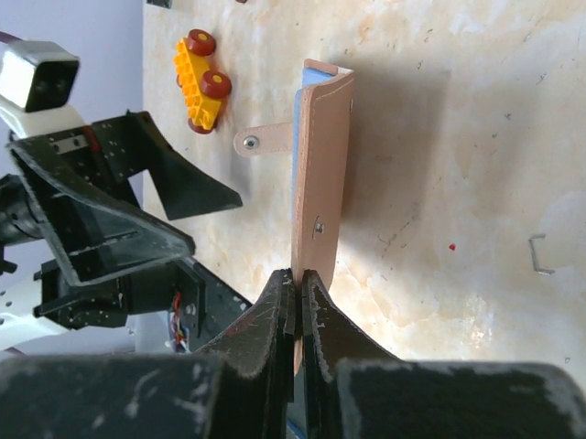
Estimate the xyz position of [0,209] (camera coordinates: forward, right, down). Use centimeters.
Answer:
(31.6, -22.9, -0.7)

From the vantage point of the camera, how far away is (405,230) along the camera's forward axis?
201 mm

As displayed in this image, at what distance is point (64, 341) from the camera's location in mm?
773

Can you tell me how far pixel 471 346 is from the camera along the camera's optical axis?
0.560 ft

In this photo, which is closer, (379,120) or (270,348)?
(270,348)

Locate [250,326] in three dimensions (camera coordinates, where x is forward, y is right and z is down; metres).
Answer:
(0.090, -0.010, 0.024)

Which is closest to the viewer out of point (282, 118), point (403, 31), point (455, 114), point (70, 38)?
point (455, 114)

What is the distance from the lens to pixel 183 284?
0.501m

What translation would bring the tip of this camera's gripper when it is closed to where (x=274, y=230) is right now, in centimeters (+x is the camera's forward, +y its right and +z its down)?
(17.1, -1.7, -1.3)

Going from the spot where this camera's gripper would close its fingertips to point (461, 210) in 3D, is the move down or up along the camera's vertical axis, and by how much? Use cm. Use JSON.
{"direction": "up", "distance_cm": 2.5}

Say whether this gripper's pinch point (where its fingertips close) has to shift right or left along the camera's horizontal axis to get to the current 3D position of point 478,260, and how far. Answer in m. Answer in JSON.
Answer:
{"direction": "right", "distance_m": 0.078}

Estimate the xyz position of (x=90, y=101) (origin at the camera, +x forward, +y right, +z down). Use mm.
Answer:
(714, -359, -210)

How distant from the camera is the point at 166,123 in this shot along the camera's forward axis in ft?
1.926

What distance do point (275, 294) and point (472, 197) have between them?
0.104m

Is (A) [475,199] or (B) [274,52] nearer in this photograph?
(A) [475,199]

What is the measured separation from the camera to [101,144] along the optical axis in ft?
1.045

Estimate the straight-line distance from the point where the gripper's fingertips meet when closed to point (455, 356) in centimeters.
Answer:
8.9

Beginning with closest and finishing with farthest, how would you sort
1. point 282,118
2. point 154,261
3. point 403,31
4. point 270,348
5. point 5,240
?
point 270,348 < point 403,31 < point 154,261 < point 282,118 < point 5,240

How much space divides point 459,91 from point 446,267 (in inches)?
3.12

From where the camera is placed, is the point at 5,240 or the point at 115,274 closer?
the point at 115,274

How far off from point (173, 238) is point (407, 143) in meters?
0.157

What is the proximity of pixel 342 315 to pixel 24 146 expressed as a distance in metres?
0.237

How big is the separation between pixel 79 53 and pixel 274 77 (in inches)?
21.70

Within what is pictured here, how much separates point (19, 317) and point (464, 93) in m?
0.482

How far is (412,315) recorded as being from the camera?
0.655 ft

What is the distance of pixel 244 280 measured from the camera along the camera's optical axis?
0.372 meters

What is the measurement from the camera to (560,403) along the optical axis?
3.1 centimetres
